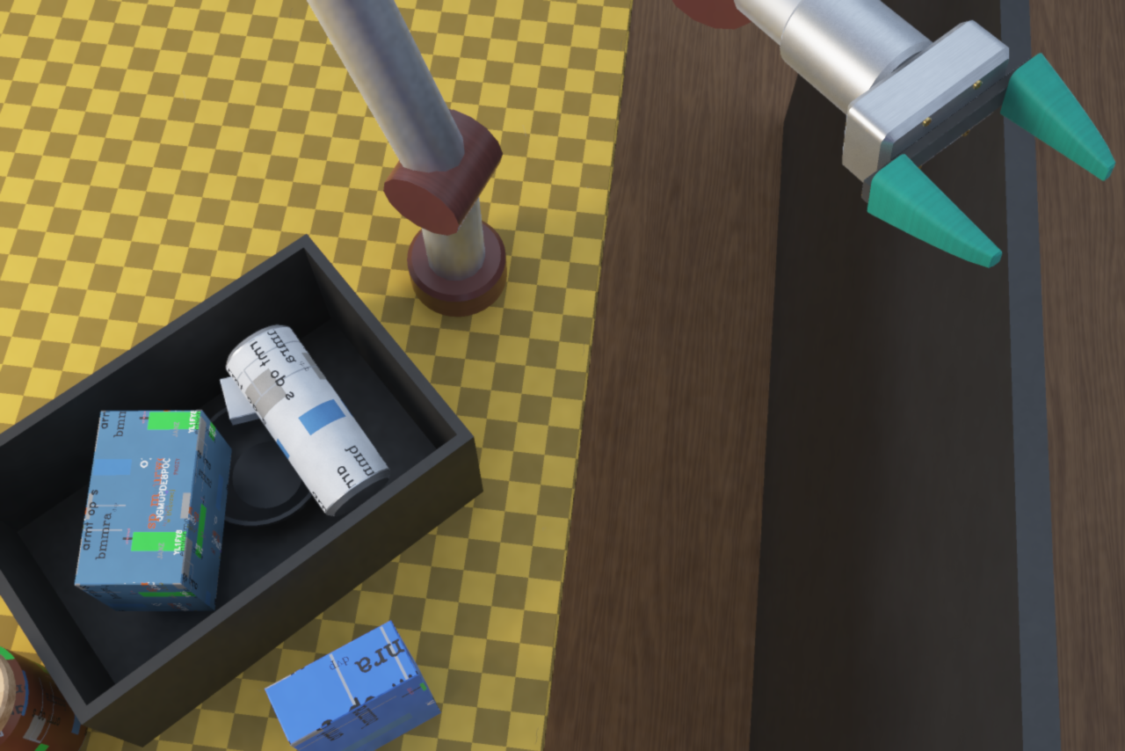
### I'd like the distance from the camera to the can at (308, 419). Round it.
33 inches

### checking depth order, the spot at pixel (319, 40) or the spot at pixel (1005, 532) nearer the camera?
The spot at pixel (1005, 532)

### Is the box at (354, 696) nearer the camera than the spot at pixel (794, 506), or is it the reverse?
The box at (354, 696)

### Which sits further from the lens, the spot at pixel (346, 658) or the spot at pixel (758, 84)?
The spot at pixel (758, 84)

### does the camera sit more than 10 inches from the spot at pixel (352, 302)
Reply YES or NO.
YES

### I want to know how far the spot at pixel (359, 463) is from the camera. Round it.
33 inches

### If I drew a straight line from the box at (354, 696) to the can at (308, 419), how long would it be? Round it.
8 inches

